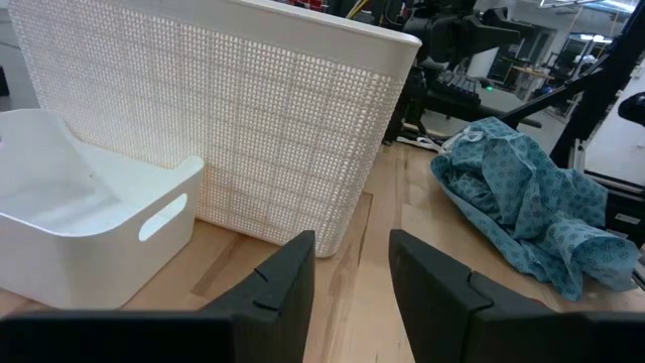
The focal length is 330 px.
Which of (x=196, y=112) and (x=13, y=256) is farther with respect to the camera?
(x=196, y=112)

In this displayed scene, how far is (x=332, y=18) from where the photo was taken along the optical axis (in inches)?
9.21

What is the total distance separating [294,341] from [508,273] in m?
0.399

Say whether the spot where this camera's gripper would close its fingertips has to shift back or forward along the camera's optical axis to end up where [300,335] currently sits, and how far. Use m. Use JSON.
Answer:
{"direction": "back", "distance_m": 0.031}

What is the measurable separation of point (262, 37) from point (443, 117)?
101.3 centimetres

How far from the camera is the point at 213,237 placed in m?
0.340

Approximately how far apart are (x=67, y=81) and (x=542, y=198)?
1.736 feet

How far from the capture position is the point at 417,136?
29.19 inches

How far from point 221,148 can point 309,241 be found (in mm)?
230

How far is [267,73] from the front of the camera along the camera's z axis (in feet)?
0.839

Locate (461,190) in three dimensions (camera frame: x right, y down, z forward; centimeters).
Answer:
(20.4, 0.8, 48.9)

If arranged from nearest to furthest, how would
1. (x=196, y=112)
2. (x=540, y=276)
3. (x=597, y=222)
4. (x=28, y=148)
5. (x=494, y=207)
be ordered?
(x=196, y=112) < (x=28, y=148) < (x=540, y=276) < (x=494, y=207) < (x=597, y=222)

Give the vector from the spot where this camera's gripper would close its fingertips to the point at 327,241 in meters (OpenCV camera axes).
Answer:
(-0.008, 0.038, 0.218)

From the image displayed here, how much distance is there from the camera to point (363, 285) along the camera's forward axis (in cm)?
32.6

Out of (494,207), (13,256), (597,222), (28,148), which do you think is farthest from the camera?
(597,222)

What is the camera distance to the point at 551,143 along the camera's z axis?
71.9 centimetres

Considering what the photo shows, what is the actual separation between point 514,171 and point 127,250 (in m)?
0.420

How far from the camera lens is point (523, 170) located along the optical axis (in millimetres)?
396

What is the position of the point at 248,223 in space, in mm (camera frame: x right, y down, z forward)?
(-79, 40, 336)

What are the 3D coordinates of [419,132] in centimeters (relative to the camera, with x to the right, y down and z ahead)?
(22.1, -12.2, 76.3)

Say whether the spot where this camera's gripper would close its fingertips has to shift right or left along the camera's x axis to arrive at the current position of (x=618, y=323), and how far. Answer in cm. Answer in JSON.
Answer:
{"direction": "right", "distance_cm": 2.1}

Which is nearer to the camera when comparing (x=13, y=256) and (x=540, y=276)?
(x=13, y=256)

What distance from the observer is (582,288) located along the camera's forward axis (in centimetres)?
37.0

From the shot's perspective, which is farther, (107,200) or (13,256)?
(107,200)

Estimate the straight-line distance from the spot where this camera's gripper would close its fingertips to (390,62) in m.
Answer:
0.166

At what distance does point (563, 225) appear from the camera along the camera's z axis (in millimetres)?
380

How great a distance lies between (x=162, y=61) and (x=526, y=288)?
0.442m
